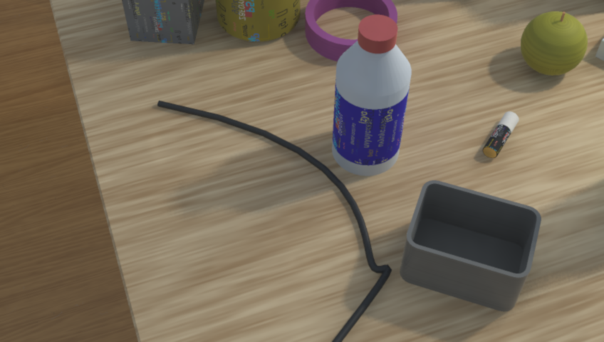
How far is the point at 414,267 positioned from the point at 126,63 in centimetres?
36.2

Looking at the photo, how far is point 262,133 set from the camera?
0.736 m

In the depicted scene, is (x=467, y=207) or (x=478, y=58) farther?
(x=478, y=58)

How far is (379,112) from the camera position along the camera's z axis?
647 mm

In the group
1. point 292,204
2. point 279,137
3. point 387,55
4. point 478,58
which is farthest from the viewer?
point 478,58

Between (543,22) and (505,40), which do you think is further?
(505,40)

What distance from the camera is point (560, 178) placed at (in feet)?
2.335

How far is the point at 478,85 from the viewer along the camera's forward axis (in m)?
0.782

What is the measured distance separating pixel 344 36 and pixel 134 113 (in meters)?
0.227

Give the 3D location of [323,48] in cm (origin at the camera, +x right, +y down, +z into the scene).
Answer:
(2.1, -12.1, 79.7)

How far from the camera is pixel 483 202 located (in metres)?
0.640

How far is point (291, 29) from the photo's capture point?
2.689 ft

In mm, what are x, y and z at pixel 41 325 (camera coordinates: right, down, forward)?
(-428, 254, 1323)

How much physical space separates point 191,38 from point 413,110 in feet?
0.767

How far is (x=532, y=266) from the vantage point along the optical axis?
2.152ft

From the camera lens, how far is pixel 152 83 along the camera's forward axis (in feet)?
2.563

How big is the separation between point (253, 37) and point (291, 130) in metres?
0.120
